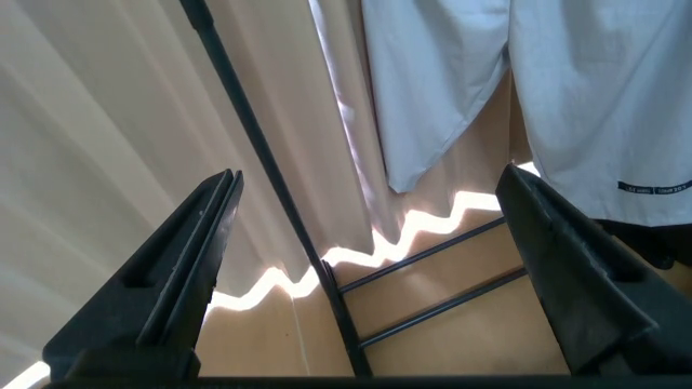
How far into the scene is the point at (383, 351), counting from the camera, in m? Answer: 0.876 m
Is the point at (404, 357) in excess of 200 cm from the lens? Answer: no
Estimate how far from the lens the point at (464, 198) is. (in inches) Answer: 39.4 in
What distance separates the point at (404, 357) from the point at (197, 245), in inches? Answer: 32.7 in
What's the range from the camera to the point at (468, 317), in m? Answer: 0.883 m
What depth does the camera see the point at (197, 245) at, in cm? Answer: 14.6 cm
